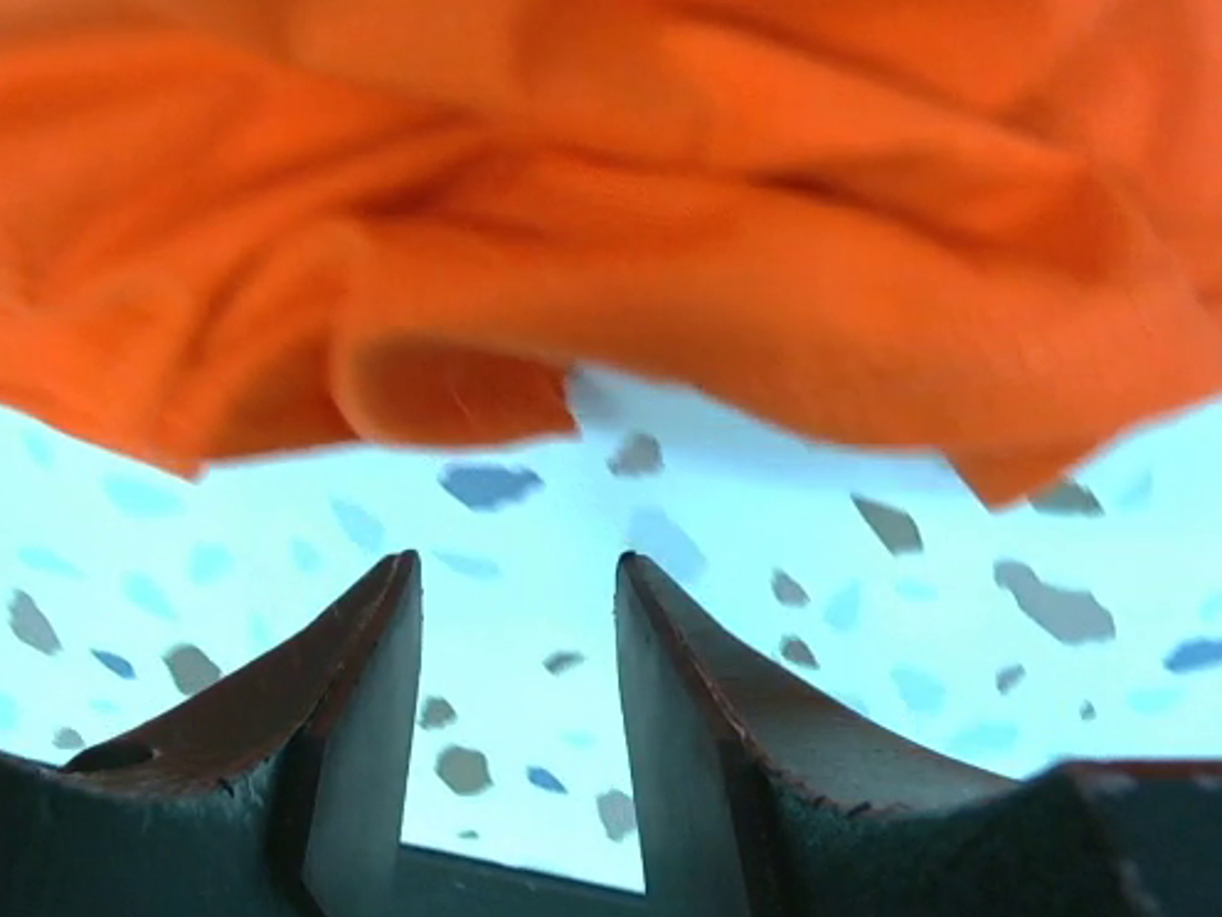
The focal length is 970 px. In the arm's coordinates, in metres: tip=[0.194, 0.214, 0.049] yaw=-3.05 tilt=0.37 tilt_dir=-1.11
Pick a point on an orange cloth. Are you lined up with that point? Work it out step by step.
Orange cloth: pixel (205, 154)
Going straight down, the gripper lands at: (549, 441)
Gap right in the picture: about -0.057 m
Gap up in the picture: about 0.054 m
Picture right, in the arm's axes = (cos(yaw), sin(yaw)) = (cos(-3.05), sin(-3.05)) = (-0.996, -0.091)
Picture up, in the arm's axes = (-sin(yaw), cos(yaw)) = (0.091, -0.996)
Move = gap right * picture right + gap up * picture up = -0.057 * (-0.996, -0.091) + 0.054 * (0.091, -0.996) = (0.062, -0.049) m
New position = tip + move = (0.194, 0.214) + (0.062, -0.049) = (0.256, 0.165) m
Distance to move = sqrt(0.062^2 + (-0.049)^2) = 0.079 m
Lined up (within 0.02 m)? 0.079 >= 0.02, so no
